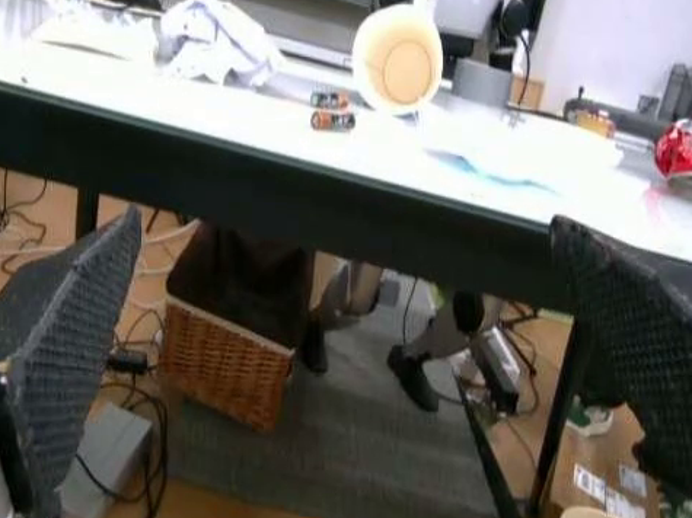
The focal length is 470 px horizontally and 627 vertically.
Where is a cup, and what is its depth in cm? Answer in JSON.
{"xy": [402, 56], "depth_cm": 48.4}
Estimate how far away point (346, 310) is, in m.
1.172
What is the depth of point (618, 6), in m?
2.407
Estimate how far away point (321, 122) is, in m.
0.347
